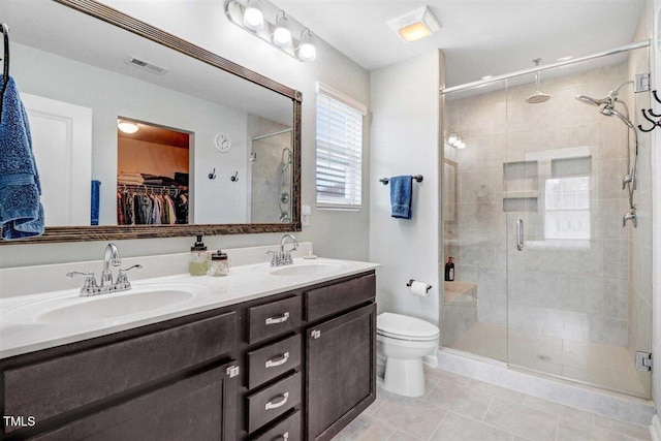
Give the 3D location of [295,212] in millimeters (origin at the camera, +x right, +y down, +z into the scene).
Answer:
(-232, -56, 2133)

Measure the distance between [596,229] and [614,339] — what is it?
2.77ft

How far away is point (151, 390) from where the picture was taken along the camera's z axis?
0.91 meters

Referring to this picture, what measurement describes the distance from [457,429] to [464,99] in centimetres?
244

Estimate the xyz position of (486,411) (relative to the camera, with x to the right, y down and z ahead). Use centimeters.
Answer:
(94, 115, 191)

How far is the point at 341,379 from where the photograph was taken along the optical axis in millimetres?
1611

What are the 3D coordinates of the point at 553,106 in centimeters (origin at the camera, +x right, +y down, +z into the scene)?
(181, -92, 258)

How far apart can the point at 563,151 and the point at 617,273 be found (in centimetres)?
100

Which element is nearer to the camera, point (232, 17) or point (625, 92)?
point (232, 17)

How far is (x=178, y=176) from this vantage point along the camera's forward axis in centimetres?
153

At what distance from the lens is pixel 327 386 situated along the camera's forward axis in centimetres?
153

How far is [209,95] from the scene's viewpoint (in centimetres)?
166

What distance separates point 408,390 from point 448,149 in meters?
1.91

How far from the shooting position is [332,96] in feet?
7.86

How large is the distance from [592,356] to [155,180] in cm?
308

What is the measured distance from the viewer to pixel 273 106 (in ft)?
6.51

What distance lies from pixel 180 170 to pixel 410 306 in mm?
2016

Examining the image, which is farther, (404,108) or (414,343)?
(404,108)

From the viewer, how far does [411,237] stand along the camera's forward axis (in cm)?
263

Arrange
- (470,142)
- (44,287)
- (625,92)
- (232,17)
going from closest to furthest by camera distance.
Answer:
(44,287) → (232,17) → (625,92) → (470,142)

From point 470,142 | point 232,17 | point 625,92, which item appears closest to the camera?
point 232,17

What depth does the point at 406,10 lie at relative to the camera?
2033 mm

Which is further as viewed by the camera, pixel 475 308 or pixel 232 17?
pixel 475 308
